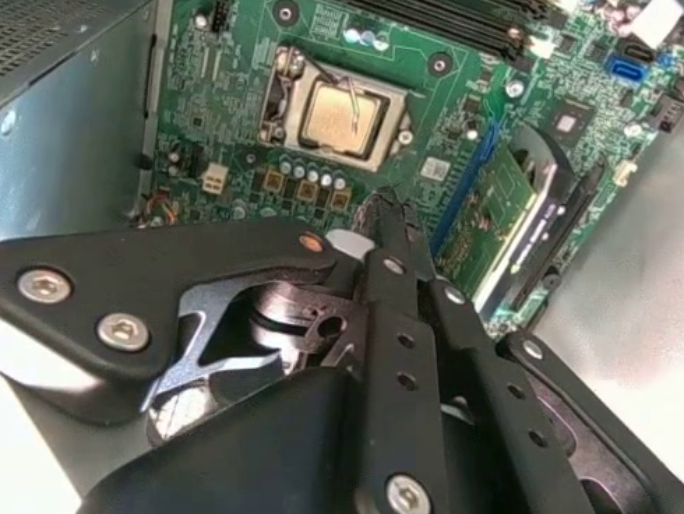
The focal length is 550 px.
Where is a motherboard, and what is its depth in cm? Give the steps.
Pixel: (478, 73)
Endpoints: (161, 82), (644, 149)
Size in the image = √((644 - 161)² + (149 - 82)²) = 488 px
Physical size ≈ 24.6 cm
Distance = focal length × physical size / size in the image = 550 × 24.6 / 488 = 27.7 cm
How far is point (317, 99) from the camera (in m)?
0.27
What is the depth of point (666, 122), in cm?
26.8
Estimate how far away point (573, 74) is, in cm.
26.2
